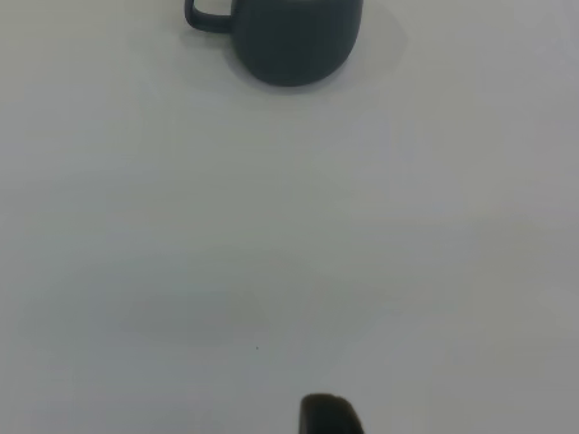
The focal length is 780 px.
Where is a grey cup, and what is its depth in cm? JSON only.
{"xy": [295, 21], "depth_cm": 50.7}
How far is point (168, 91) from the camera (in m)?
0.577
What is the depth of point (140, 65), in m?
0.587
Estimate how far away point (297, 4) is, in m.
0.495
